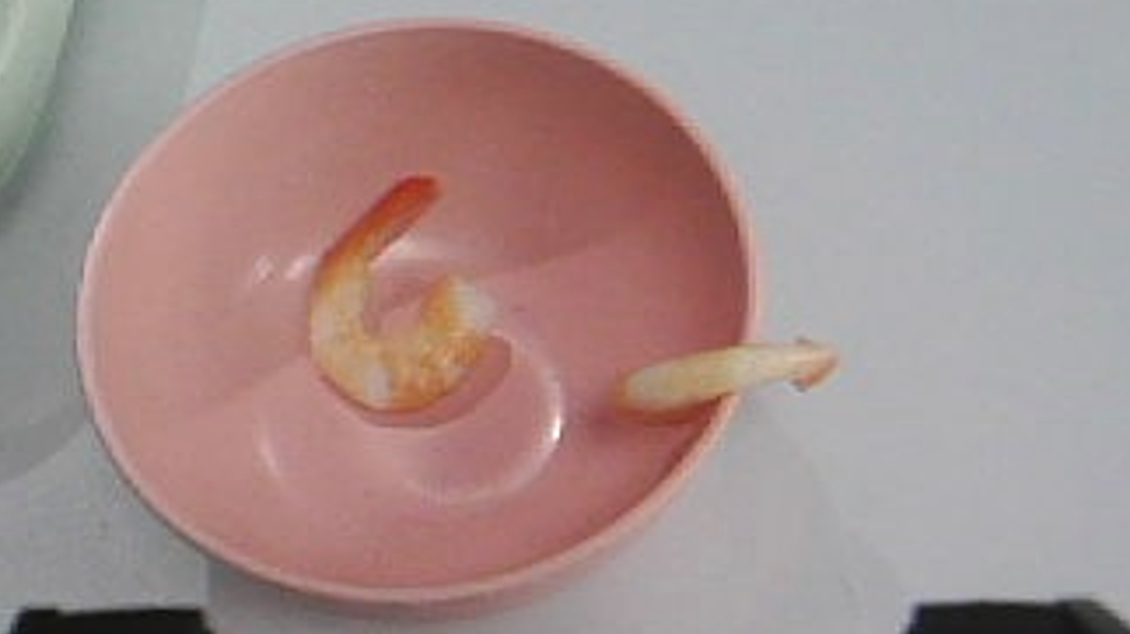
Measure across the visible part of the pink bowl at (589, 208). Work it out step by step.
Real span: about 13.3 cm
Edges: (82, 313), (753, 313)
Apparent span = 753 - 82 = 671 px
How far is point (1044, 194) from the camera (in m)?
0.42
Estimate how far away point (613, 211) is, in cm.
38.6
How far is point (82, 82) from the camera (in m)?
0.45
